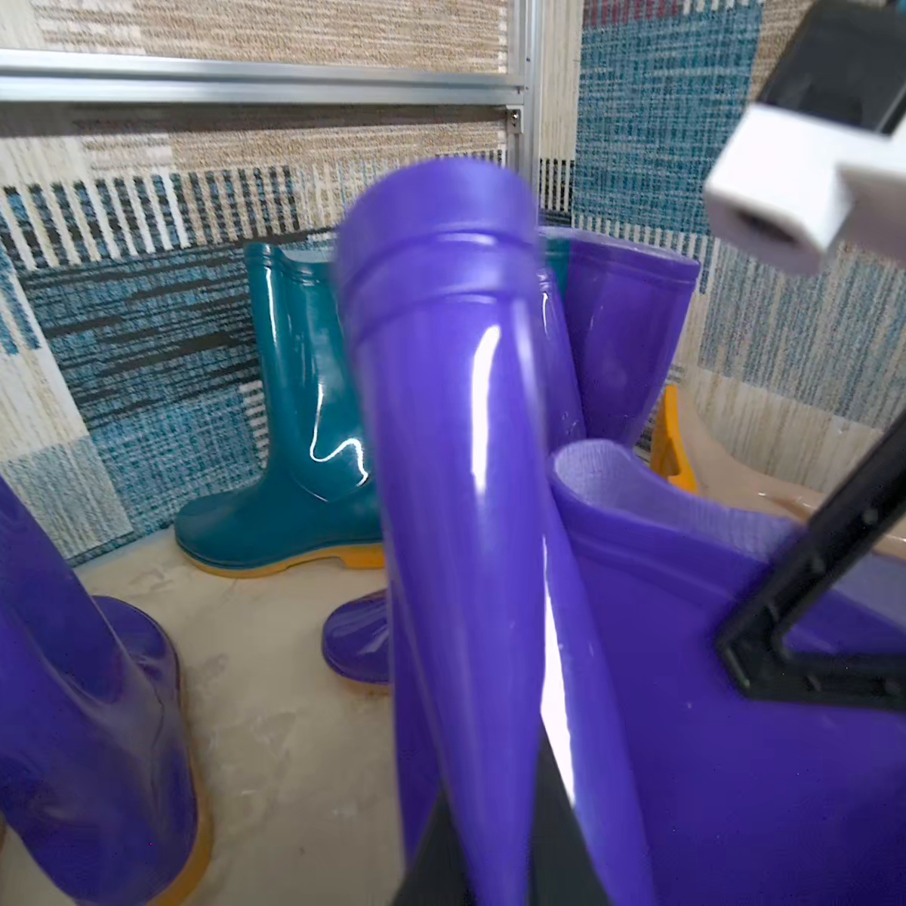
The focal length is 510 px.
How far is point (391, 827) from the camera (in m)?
0.31
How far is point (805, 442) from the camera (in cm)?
57.3
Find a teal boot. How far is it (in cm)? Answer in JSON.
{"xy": [278, 523], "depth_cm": 46.3}
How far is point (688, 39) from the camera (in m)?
0.51
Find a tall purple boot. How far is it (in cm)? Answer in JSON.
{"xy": [12, 677], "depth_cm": 16.8}
